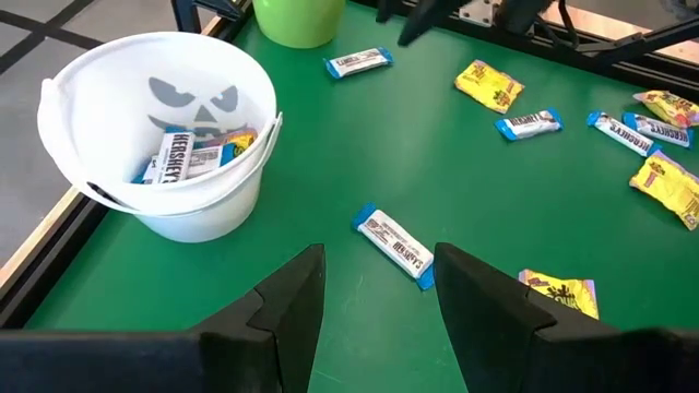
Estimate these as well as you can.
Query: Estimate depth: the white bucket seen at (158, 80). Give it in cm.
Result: I'd estimate 29.4 cm.
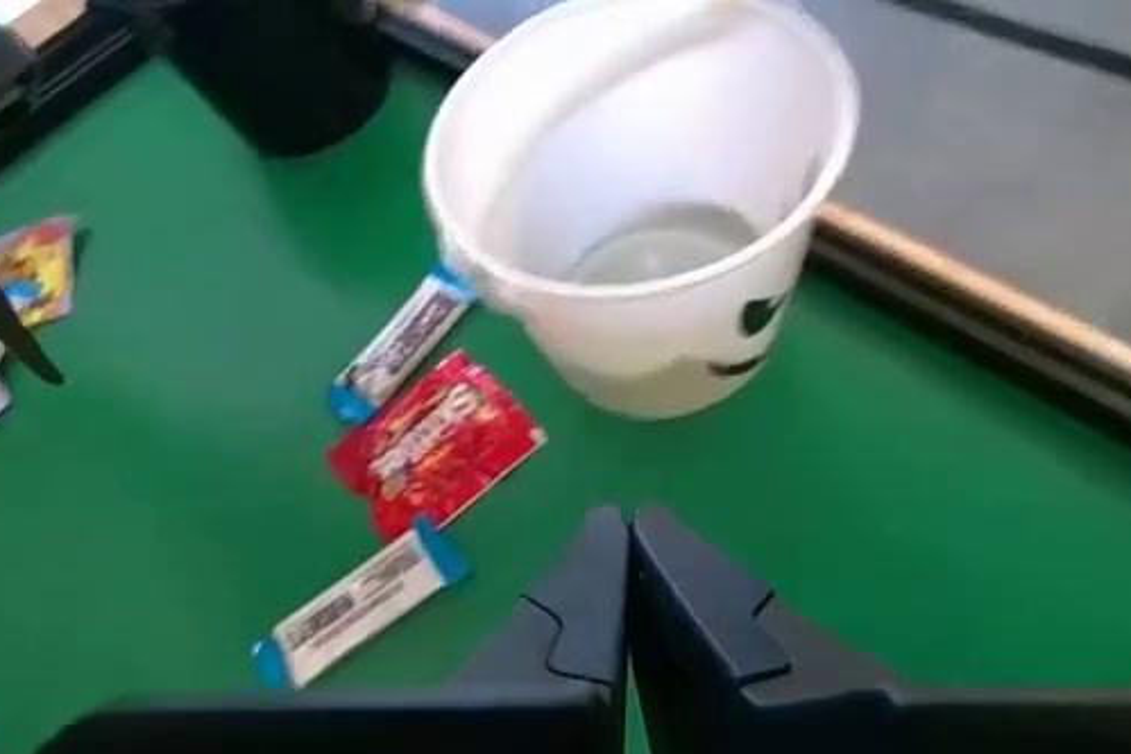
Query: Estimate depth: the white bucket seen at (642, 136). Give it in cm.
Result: I'd estimate 33.2 cm.
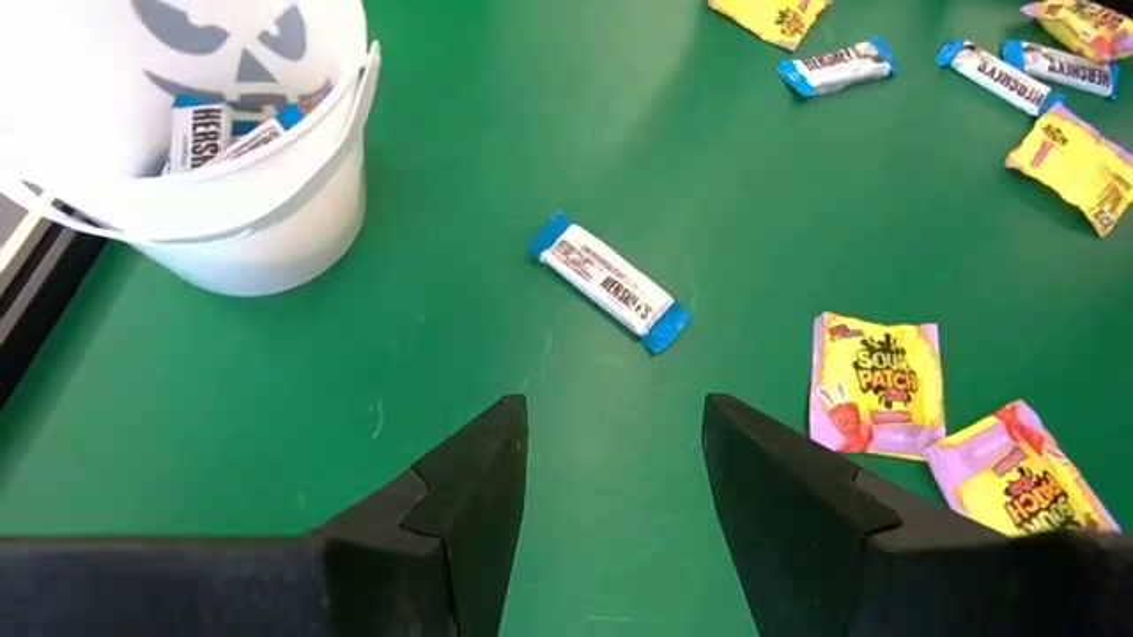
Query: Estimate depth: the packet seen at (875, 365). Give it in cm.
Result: I'd estimate 31.2 cm.
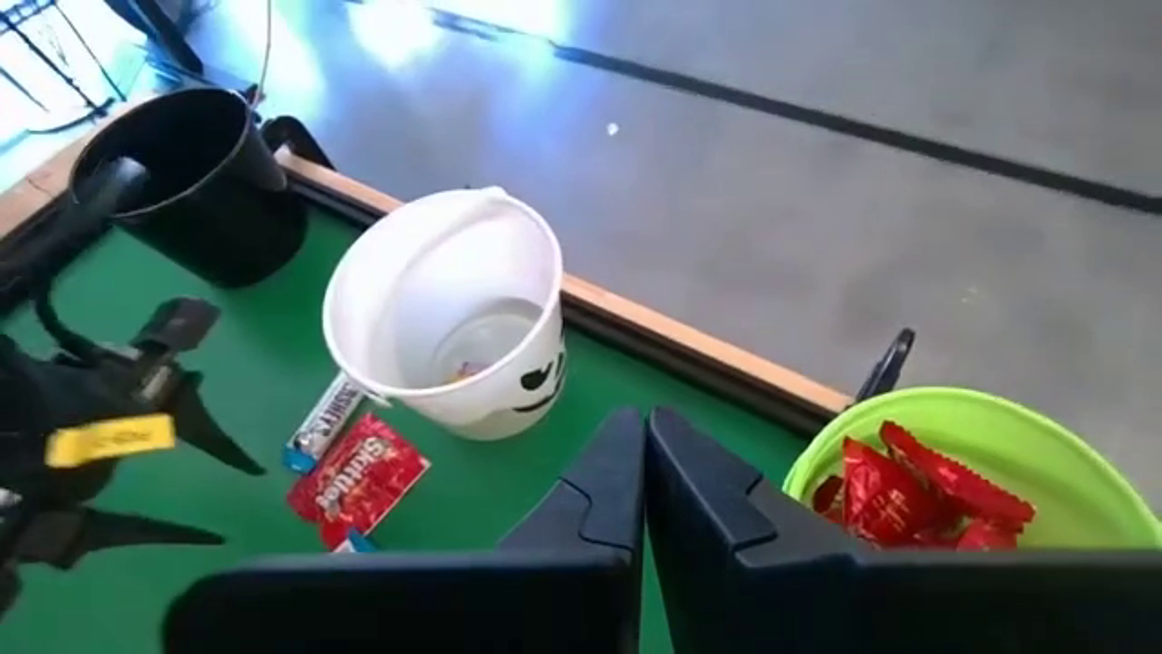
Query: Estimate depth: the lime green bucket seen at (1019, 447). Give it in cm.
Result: I'd estimate 27.9 cm.
